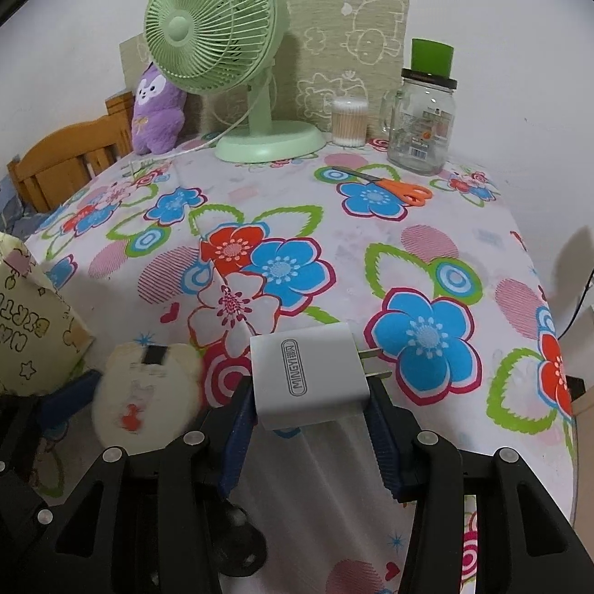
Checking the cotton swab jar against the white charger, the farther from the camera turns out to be the cotton swab jar.
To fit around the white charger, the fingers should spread 0.04 meters.
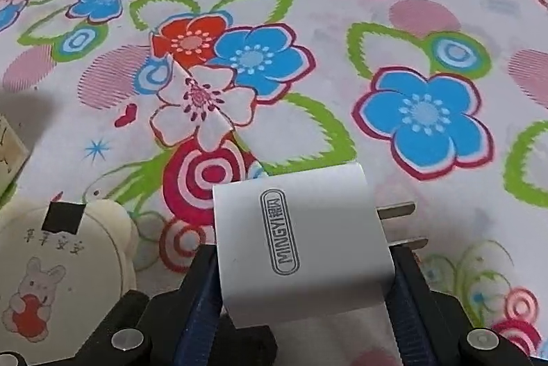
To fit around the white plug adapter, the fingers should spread 0.04 meters.
